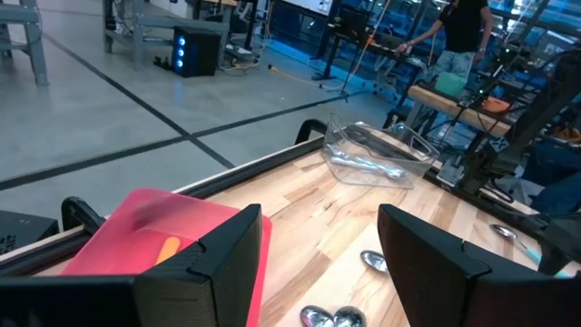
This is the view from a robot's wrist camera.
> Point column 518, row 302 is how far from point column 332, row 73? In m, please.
5.299m.
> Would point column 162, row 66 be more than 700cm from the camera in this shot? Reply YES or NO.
NO.
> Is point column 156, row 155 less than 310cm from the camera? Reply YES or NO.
YES.
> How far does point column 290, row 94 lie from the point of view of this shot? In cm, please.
372.6cm.
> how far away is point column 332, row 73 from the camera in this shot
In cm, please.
505.1cm.
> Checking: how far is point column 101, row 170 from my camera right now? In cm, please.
169.0cm.
